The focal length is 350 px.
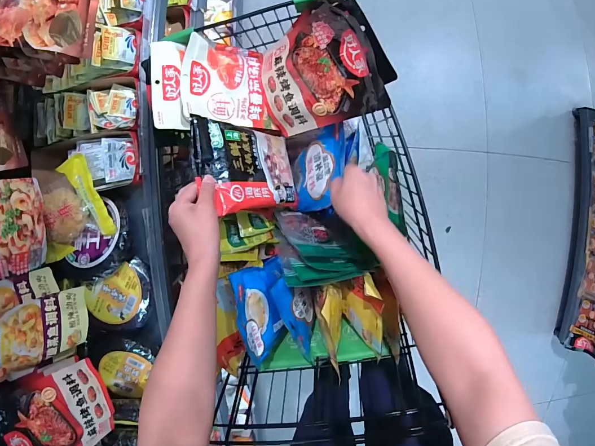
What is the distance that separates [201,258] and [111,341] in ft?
1.579

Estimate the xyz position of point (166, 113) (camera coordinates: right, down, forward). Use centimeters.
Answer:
(-21.7, -18.6, 53.1)

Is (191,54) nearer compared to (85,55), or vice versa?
(85,55)

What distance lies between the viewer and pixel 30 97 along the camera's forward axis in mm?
605

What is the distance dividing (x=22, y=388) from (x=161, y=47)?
647 mm

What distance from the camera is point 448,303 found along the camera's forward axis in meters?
0.336

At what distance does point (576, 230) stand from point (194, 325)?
59.89 inches

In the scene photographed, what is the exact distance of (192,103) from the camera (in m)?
0.553

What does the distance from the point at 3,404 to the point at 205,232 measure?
0.457 m

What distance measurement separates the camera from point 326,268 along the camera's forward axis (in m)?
0.560

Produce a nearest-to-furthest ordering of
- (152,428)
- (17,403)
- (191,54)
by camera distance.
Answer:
1. (152,428)
2. (17,403)
3. (191,54)

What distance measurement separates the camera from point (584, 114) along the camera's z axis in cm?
102.9

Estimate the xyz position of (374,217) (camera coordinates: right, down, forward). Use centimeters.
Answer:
(9.9, -0.8, 44.0)

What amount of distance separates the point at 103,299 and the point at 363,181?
626mm

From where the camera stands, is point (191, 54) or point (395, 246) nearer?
point (395, 246)

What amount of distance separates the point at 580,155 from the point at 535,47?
1.677 ft

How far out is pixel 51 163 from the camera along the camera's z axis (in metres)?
0.650

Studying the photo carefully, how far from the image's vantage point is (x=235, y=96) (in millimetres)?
610

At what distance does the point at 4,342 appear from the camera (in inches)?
14.14

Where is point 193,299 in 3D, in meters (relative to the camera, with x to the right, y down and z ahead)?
(-0.132, 0.095, 0.417)

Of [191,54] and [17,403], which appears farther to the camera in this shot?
[191,54]

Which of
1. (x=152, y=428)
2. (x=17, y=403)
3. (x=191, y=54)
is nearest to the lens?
(x=152, y=428)

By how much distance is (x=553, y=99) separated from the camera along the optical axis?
3.858ft
